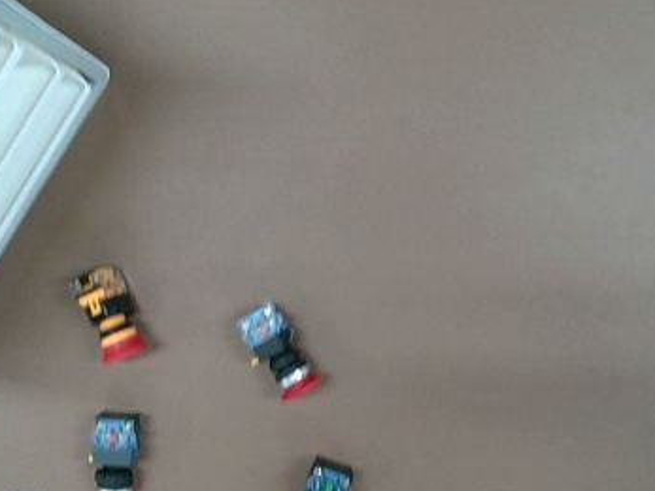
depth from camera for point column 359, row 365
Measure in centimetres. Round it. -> 62 cm.
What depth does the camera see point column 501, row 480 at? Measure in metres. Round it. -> 0.62 m.
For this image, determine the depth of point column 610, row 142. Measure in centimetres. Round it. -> 61 cm.
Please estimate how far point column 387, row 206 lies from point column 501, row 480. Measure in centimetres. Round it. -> 25 cm.
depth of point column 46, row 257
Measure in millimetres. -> 611 mm.
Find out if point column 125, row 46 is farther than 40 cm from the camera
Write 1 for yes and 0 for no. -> 1
